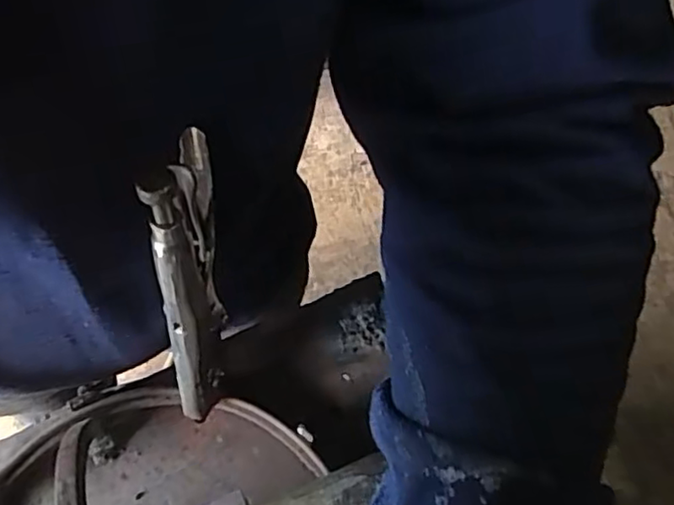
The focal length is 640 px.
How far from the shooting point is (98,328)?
283 mm

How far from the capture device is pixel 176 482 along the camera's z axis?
1.164 feet

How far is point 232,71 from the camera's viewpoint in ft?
0.684

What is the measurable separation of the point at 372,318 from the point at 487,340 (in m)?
0.169

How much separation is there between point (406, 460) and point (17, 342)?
0.565 feet

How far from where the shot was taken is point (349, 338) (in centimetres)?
38.5

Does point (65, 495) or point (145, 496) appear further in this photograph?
point (145, 496)

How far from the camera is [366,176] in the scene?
1354 millimetres

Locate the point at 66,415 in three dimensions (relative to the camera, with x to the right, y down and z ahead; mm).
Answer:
(-150, 91, 354)

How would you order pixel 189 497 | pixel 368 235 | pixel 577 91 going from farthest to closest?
pixel 368 235
pixel 189 497
pixel 577 91

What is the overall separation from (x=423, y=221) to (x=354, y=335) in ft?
0.498

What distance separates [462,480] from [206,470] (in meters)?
0.195

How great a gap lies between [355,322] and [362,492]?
0.344ft

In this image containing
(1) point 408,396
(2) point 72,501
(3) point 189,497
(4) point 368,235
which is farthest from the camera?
(4) point 368,235

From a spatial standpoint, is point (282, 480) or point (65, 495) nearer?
point (65, 495)

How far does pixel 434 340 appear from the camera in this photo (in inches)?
9.02

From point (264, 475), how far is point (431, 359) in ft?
0.578

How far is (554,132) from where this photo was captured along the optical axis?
208 mm

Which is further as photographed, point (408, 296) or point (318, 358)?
point (318, 358)

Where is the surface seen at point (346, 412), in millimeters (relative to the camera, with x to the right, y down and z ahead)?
(6, 94, 372)

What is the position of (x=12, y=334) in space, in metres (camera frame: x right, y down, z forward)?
(-0.136, 0.035, 0.268)

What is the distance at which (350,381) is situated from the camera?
1.243 ft

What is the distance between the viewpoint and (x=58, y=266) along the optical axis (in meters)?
0.239
